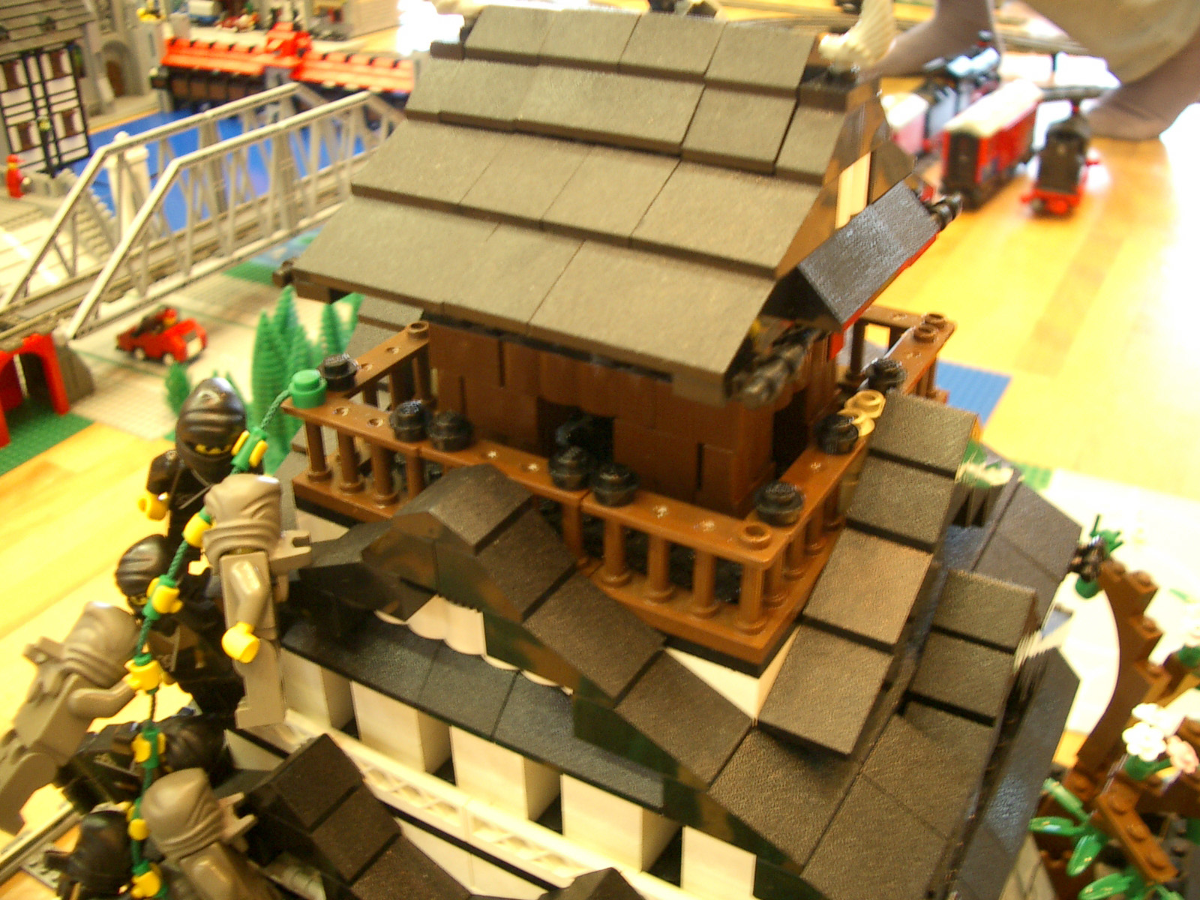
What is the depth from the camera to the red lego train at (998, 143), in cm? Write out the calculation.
Edges: (942, 188), (1041, 89)
Physical span across the view: about 15.9 cm
Apparent span = sqrt((1041 - 942)^2 + (188 - 89)^2) = 140 px
Focal length: about 1210 px
Depth = focal length * physical span / apparent span = 1210 * 15.9 / 140 = 137.4 cm
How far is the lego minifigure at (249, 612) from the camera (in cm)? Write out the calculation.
Edges: (235, 474), (281, 722)
Physical span across the view: about 4.4 cm
Apparent span = sqrt((281 - 235)^2 + (722 - 474)^2) = 252 px
Depth = focal length * physical span / apparent span = 1210 * 4.4 / 252 = 21.1 cm
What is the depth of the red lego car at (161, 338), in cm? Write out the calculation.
Edges: (117, 335), (206, 342)
Physical span across the view: about 7.6 cm
Apparent span = sqrt((206 - 117)^2 + (342 - 335)^2) = 89 px
Depth = focal length * physical span / apparent span = 1210 * 7.6 / 89 = 103.3 cm
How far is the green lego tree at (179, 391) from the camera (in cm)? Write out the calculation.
Edges: (174, 362), (178, 413)
Physical span across the view: about 4.0 cm
Apparent span = sqrt((178 - 174)^2 + (413 - 362)^2) = 51 px
Depth = focal length * physical span / apparent span = 1210 * 4.0 / 51 = 94.9 cm
